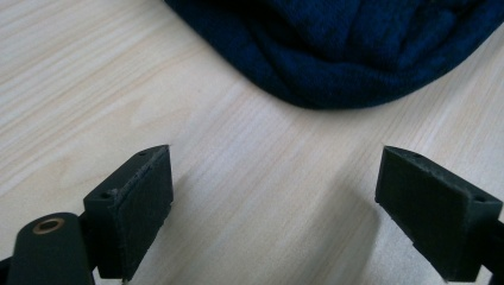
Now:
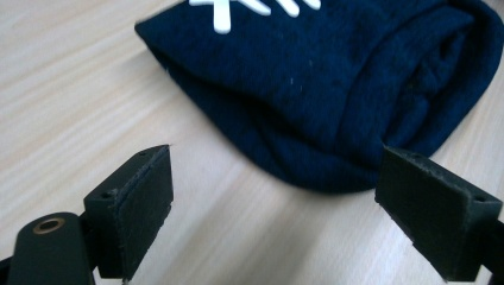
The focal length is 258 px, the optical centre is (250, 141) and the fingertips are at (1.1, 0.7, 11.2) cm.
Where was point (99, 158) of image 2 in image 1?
[88, 81]
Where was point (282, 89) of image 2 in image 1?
out of view
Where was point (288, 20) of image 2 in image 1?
out of view
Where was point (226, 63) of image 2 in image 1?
out of view
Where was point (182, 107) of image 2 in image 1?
[177, 32]
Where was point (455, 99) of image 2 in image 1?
[488, 4]
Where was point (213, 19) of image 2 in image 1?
out of view
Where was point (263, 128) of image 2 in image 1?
[264, 42]
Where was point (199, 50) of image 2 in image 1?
out of view
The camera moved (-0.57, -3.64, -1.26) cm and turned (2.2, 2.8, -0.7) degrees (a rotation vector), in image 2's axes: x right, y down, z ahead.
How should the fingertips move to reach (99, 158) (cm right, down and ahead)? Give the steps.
Same point in image 1: (88, 81)
Lens distortion: small
Corrected for the turn = (88, 81) rotated by (-2.2, -2.8, 0.7) degrees = (72, 87)
Parallax in y = 87 - 158 = -71 px
Pixels from centre = 87 - 141 = -54 px
Depth = (focal length · move down - pixels from centre · move ahead) / parallax = (258 · (-3.64) - (-54) · (-1.26)) / (-71) = (-939.12 - 68.04) / (-71) = -1007.16 / (-71) = 14.2 cm
Right of the camera = (x - centre x) · depth / focal length = (99 - 250) · 14.2 / 258 = -8.3 cm
Down from the camera = (y - centre y) · depth / focal length = (158 - 141) · 14.2 / 258 = 0.9 cm
From the fingertips = (right, down, depth) - fingertips = (-8.3, 0.9, 14.2) - (1.1, 0.7, 11.2) = (-9.4, 0.2, 3.0) cm
Is that point where the fingertips would close? no
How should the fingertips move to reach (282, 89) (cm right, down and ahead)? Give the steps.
Same point in image 1: out of view, so can't triangulate
Depth ≈ 12.8 cm
Right of the camera = (x - centre x) · depth / focal length = (282 - 250) · 12.8 / 258 = 1.6 cm
Down from the camera = (y - centre y) · depth / focal length = (89 - 141) · 12.8 / 258 = -2.6 cm
From the fingertips = (right, down, depth) - fingertips = (1.6, -2.6, 12.8) - (1.1, 0.7, 11.2) = (0.5, -3.3, 1.6) cm
Is that point where the fingertips would close? no
